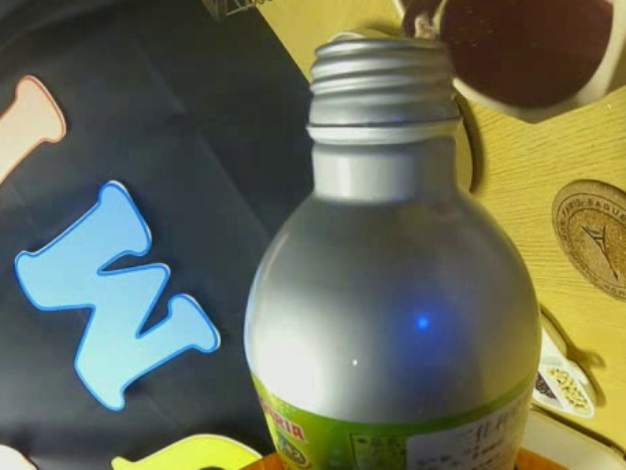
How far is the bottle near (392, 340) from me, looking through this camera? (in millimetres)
72 mm
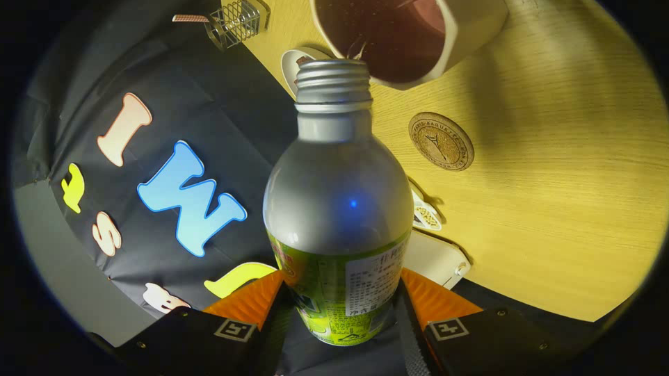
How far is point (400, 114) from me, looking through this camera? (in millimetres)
275 mm
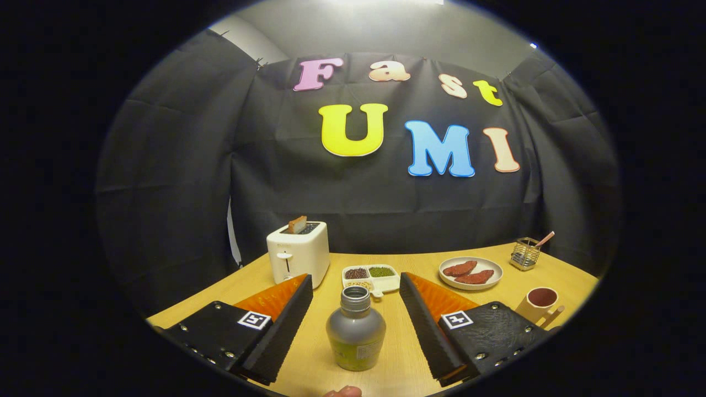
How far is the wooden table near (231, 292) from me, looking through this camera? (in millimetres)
312 mm
